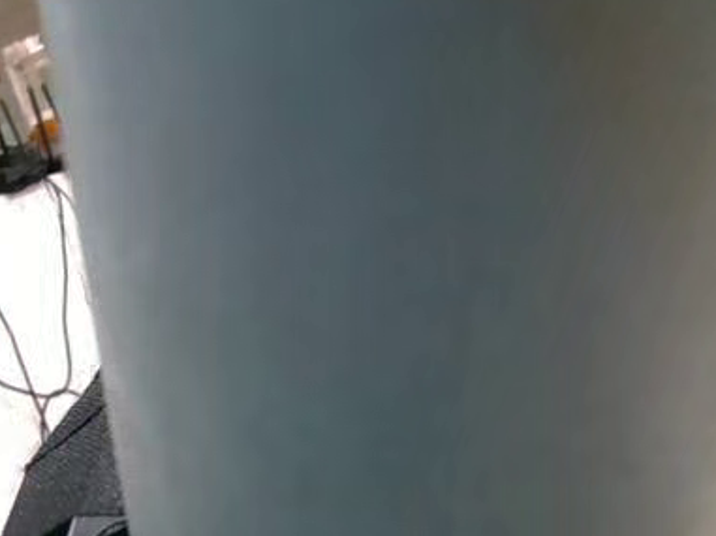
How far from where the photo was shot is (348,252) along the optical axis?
49mm

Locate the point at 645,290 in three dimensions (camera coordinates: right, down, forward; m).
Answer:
(0.019, 0.001, 0.053)

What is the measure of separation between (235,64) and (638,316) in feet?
0.103

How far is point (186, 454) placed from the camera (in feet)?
0.182

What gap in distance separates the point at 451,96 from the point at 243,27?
0.014 metres

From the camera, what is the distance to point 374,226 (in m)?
0.049

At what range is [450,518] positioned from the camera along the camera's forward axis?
5.6 centimetres

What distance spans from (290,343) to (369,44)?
2.0 cm

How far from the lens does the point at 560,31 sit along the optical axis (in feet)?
0.160

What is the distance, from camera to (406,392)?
5.2 cm

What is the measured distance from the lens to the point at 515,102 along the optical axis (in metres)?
0.049

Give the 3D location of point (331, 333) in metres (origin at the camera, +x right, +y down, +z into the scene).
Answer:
(-0.002, 0.004, 0.050)

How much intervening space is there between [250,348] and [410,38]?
0.022 meters

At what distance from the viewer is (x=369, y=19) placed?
0.047 meters

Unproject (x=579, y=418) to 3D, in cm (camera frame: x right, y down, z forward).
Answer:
(1.5, 1.0, 5.6)

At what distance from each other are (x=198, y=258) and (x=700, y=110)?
34 millimetres

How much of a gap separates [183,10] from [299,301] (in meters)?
0.020

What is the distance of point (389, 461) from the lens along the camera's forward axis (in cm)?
5.3
